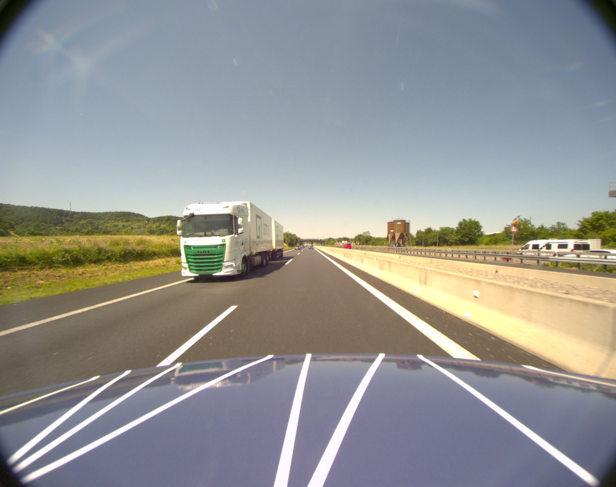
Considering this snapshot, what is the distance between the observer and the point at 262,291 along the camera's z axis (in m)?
7.98

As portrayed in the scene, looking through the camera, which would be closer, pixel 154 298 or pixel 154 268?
pixel 154 298

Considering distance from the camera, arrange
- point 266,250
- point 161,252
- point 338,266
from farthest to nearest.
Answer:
point 161,252 > point 266,250 > point 338,266

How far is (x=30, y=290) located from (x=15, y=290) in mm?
379

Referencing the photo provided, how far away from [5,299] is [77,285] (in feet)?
8.64

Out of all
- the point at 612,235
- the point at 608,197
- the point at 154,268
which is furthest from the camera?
the point at 612,235

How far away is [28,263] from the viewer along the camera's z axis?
35.5 feet

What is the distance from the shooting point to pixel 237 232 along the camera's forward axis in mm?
10721

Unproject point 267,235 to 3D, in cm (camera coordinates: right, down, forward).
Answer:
(-325, -81, 1708)

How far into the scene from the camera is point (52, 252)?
39.6ft

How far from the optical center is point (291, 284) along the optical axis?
354 inches

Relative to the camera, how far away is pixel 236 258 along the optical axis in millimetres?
9780

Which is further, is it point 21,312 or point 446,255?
point 446,255

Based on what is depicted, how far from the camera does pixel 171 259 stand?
21004 millimetres

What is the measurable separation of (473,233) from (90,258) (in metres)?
96.7

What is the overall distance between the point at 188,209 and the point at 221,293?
4531mm

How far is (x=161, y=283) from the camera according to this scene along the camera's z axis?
1028 centimetres

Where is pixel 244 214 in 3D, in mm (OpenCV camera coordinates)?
(-3314, -1588, 11051)

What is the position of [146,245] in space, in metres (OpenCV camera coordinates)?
(-14.05, 0.02, 18.67)

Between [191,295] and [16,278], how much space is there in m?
9.33

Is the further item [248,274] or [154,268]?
[154,268]

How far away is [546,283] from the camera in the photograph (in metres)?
5.08

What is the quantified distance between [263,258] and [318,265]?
4389 millimetres
